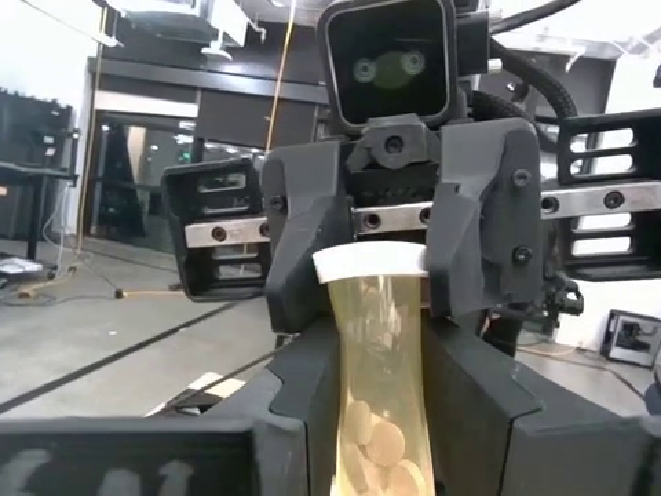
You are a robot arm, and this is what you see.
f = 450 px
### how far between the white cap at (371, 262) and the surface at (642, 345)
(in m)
5.76

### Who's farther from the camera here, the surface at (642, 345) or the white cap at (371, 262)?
surface at (642, 345)

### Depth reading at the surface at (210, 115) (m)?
5.09

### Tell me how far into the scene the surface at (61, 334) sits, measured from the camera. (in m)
3.06

